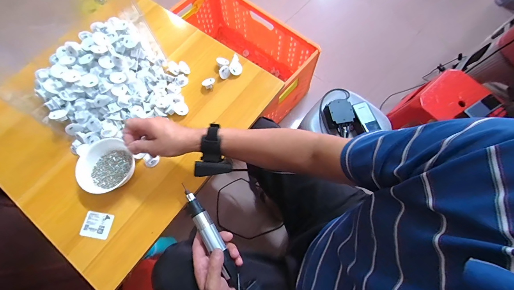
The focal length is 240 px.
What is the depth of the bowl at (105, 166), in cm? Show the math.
Endpoints: (75, 166), (135, 165)
Real size ≈ 13.1 cm
Apparent size = √((135 - 75)² + (166 - 165)²) = 60 px
Depth = focal length × real size / apparent size = 240 × 13.1 / 60 = 52.4 cm
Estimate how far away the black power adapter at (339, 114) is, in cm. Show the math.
Endpoints: (325, 116), (353, 109)
Real size ≈ 9.5 cm
Apparent size = √((353 - 325)² + (116 - 109)²) = 29 px
Depth = focal length × real size / apparent size = 240 × 9.5 / 29 = 78.6 cm
